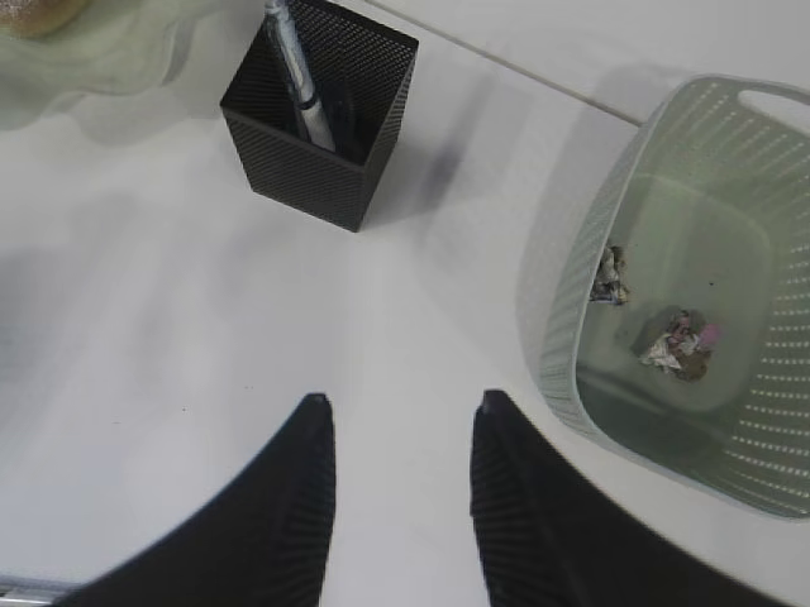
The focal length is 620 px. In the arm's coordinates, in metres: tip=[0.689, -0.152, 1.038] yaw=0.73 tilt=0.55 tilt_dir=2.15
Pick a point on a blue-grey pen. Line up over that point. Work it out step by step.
Blue-grey pen: pixel (282, 34)
Spot straight below the gripper: (356, 373)
Offset right in the image ≈ -0.038 m
Offset up in the image ≈ 0.157 m
Image right, in the arm's axes = (cos(yaw), sin(yaw)) = (cos(0.73), sin(0.73)) = (0.745, 0.667)
Image up, in the arm's axes = (-sin(yaw), cos(yaw)) = (-0.667, 0.745)
Move = offset right × image right + offset up × image up = -0.038 × (0.745, 0.667) + 0.157 × (-0.667, 0.745) = (-0.133, 0.092) m
New position = tip + move = (0.689, -0.152) + (-0.133, 0.092) = (0.556, -0.060) m
Length of the move = √((-0.133)² + 0.092²) = 0.162 m
Already lined up (within 0.02 m)? 0.162 ≥ 0.02, so no
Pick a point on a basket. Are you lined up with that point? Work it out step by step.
Basket: pixel (704, 199)
Spot straight below the gripper: (356, 373)
Offset right in the image ≈ 0.228 m
Offset up in the image ≈ 0.111 m
Image right, in the arm's axes = (cos(yaw), sin(yaw)) = (cos(0.73), sin(0.73)) = (0.745, 0.667)
Image up, in the arm's axes = (-sin(yaw), cos(yaw)) = (-0.667, 0.745)
Move = offset right × image right + offset up × image up = 0.228 × (0.745, 0.667) + 0.111 × (-0.667, 0.745) = (0.096, 0.235) m
New position = tip + move = (0.689, -0.152) + (0.096, 0.235) = (0.785, 0.083) m
Length of the move = √(0.096² + 0.235²) = 0.254 m
Lined up (within 0.02 m)? 0.254 ≥ 0.02, so no
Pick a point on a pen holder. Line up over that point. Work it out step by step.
Pen holder: pixel (361, 60)
Spot straight below the gripper: (356, 373)
Offset right in the image ≈ 0.000 m
Offset up in the image ≈ 0.165 m
Image right, in the arm's axes = (cos(yaw), sin(yaw)) = (cos(0.73), sin(0.73)) = (0.745, 0.667)
Image up, in the arm's axes = (-sin(yaw), cos(yaw)) = (-0.667, 0.745)
Move = offset right × image right + offset up × image up = 0.000 × (0.745, 0.667) + 0.165 × (-0.667, 0.745) = (-0.110, 0.123) m
New position = tip + move = (0.689, -0.152) + (-0.110, 0.123) = (0.579, -0.029) m
Length of the move = √((-0.110)² + 0.123²) = 0.165 m
Already lined up (within 0.02 m)? 0.165 ≥ 0.02, so no
